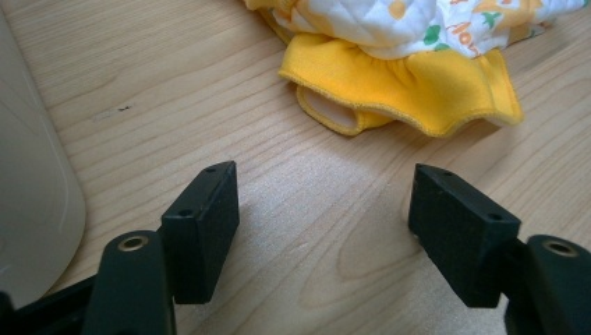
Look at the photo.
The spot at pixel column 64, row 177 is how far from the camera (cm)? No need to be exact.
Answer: 11
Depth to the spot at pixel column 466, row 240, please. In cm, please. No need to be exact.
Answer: 7
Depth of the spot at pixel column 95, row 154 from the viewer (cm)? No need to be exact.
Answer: 12
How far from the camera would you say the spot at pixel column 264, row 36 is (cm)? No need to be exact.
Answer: 16
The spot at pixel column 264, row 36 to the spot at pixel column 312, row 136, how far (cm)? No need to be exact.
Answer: 7
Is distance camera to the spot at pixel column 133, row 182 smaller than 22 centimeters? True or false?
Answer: True
